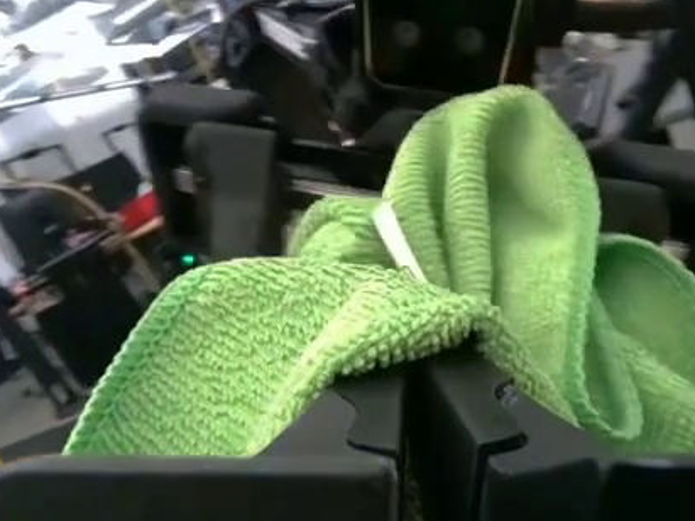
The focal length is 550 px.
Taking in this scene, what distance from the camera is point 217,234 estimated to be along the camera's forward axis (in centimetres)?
18.1

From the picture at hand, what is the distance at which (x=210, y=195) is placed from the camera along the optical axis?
0.18 m

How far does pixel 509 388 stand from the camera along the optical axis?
2.84 inches

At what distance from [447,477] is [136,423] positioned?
0.06 meters

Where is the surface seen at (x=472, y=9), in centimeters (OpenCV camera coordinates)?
(3.9, -7.8, 16.6)

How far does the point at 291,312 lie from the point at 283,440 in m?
0.04

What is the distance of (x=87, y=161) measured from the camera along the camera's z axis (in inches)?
186.48

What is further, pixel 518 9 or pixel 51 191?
pixel 51 191

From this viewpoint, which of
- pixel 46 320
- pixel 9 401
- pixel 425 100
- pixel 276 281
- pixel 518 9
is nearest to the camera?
pixel 276 281

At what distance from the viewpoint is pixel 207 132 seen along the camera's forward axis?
185 millimetres

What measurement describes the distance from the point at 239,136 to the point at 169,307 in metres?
0.10

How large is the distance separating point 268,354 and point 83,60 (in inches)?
210.33

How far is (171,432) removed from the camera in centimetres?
9.4

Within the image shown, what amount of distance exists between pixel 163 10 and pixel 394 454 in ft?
17.68

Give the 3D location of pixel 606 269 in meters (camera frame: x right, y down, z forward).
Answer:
(0.062, 0.002, 0.130)

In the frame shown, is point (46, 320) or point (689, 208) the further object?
point (46, 320)

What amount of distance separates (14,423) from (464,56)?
5432 mm

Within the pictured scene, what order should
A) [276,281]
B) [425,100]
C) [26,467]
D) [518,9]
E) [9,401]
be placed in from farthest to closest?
[9,401]
[425,100]
[518,9]
[276,281]
[26,467]

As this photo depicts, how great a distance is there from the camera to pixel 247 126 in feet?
0.63

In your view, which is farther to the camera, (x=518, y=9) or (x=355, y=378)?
(x=518, y=9)

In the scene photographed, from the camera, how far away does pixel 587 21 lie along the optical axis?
0.17 meters

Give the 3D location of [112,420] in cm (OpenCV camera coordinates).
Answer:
(-4.1, 2.8, 9.6)

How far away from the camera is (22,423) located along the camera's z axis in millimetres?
4476
